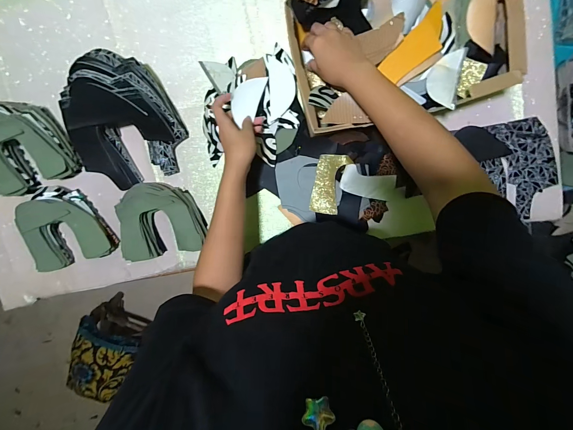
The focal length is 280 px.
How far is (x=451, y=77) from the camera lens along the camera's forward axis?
0.426 meters

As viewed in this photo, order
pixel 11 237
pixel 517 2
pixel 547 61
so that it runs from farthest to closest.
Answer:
pixel 11 237, pixel 547 61, pixel 517 2

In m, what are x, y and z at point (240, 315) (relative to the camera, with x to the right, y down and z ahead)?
(-0.038, 0.084, 0.232)

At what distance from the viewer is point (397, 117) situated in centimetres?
36.2

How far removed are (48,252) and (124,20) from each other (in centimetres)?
48.6

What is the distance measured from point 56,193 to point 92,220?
3.76 inches

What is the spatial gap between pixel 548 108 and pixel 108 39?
0.838m

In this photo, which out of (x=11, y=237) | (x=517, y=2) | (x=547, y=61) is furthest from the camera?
(x=11, y=237)

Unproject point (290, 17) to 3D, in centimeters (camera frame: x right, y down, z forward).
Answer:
(0.7, -29.8, 42.0)

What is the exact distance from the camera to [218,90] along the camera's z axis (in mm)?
532

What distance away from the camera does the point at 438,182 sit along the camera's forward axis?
333 mm

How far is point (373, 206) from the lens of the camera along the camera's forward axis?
55.7cm

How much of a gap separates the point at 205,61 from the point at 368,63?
0.306 metres

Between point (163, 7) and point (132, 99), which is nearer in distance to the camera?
point (132, 99)

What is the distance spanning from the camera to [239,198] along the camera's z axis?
17.42 inches

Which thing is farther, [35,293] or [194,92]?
[35,293]

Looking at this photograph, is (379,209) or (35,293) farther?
(35,293)

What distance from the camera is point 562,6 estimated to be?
571mm

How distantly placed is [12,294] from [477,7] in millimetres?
1045

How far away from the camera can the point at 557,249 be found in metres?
0.651

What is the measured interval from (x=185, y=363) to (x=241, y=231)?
0.812ft

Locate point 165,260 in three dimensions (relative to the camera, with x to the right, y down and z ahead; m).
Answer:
(-0.264, 0.100, 0.608)

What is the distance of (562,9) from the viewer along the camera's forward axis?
0.571 meters
